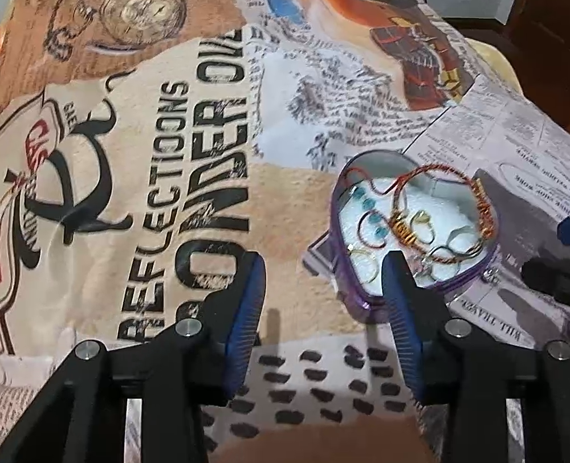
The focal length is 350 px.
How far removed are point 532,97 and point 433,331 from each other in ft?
6.010

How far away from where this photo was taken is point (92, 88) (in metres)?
0.332

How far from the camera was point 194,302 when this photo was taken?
174mm

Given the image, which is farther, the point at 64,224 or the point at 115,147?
the point at 115,147

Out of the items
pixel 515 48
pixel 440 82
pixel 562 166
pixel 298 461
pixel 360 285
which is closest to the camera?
pixel 298 461

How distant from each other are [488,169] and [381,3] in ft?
1.394

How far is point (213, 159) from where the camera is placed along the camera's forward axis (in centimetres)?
22.6

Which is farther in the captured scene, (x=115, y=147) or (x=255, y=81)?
(x=255, y=81)

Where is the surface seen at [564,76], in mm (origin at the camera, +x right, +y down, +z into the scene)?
(1505, -785, 1307)

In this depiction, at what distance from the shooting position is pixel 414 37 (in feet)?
1.315

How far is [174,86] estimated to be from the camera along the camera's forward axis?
0.851 feet

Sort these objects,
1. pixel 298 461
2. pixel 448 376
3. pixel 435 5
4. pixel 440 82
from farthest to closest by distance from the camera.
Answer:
pixel 435 5
pixel 440 82
pixel 298 461
pixel 448 376

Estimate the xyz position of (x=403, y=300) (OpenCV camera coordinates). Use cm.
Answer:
(3.2, 2.0, 9.2)

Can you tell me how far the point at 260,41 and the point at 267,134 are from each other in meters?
0.135

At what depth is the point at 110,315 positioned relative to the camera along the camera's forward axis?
0.156 m

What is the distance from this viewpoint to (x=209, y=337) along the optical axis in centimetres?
8.2

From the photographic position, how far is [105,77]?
0.342 metres

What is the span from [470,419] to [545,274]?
12.8 cm

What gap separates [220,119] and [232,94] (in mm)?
29

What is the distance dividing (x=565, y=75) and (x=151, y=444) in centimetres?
214.2

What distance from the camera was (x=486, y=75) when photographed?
0.339 m

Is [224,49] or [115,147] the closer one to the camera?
[115,147]

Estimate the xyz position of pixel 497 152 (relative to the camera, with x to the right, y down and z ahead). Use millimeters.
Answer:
(173, -60, 244)
